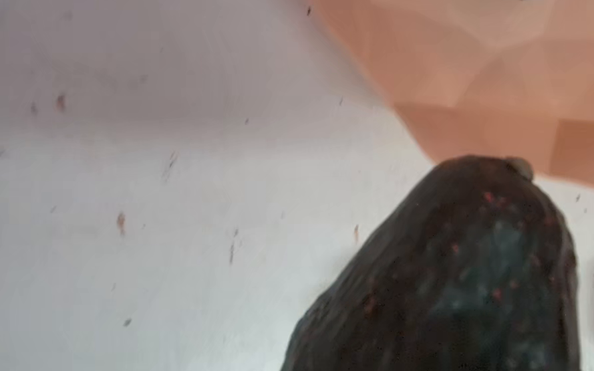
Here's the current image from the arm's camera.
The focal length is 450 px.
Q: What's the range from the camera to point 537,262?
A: 6.3 centimetres
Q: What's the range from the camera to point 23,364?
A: 26.1 centimetres
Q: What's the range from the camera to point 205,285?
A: 26.1 centimetres
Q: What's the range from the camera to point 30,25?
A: 25.6 centimetres
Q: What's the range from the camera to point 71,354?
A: 26.1 centimetres
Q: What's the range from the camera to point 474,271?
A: 6.3 centimetres
